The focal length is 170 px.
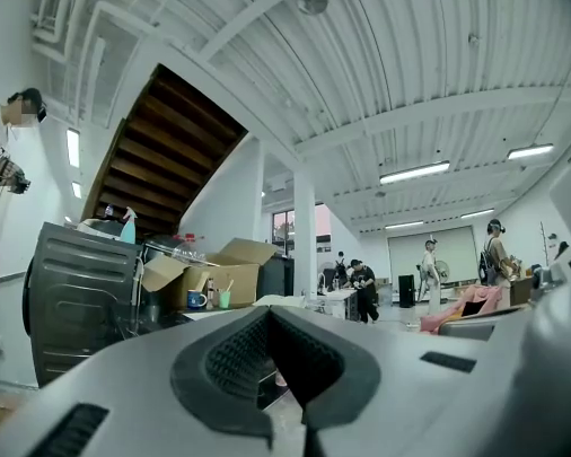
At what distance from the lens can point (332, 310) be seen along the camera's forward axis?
139.4cm

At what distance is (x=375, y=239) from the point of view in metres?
5.543

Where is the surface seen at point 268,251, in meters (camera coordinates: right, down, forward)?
(-0.148, 0.194, 1.439)

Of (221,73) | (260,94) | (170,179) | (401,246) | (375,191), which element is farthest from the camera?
(401,246)

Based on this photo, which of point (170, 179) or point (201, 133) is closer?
point (201, 133)

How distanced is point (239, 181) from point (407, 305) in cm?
629.0

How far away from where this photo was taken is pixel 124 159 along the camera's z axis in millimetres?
1432

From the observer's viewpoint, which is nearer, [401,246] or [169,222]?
[169,222]

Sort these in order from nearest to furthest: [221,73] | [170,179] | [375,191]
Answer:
1. [221,73]
2. [170,179]
3. [375,191]

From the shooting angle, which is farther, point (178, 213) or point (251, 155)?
point (178, 213)

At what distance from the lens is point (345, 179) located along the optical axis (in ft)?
10.791

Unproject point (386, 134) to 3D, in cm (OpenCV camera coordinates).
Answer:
(146.5, -131.8, 209.1)

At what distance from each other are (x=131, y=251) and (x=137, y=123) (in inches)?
60.98

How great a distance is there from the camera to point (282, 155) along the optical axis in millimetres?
2234

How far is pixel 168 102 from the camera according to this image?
1.294 m

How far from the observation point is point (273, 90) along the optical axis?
153.2 centimetres

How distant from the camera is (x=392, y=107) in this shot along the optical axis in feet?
5.491

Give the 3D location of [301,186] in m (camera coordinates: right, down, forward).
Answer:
(0.252, -0.630, 2.533)

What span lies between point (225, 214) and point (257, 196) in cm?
50.0

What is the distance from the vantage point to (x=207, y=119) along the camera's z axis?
159.6cm

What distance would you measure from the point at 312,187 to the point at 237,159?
1.179m

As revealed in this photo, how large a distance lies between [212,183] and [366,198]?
122.54 inches

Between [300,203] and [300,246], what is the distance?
0.628 metres
